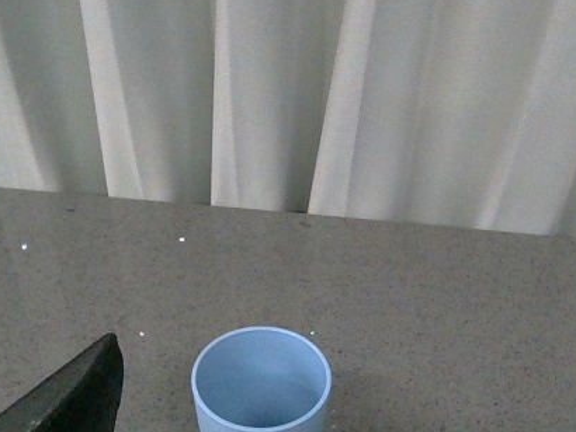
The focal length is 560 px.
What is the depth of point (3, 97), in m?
0.635
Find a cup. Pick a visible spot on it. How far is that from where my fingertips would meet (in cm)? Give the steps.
Where the fingertips would meet: pixel (347, 356), depth ≈ 10.2 cm
Cup: pixel (260, 380), depth ≈ 36.8 cm
Ahead = object depth - fingertip depth = 36.8 - 10.2 = 26.6 cm
Right of the fingertips ≈ -3.4 cm
Down from the fingertips ≈ 7.2 cm
Straight-line distance = sqrt(ahead^2 + right^2 + down^2) = sqrt(26.6^2 + (-3.4)^2 + 7.2^2) = 27.8 cm
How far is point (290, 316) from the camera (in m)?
0.519
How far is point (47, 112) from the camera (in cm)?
66.6
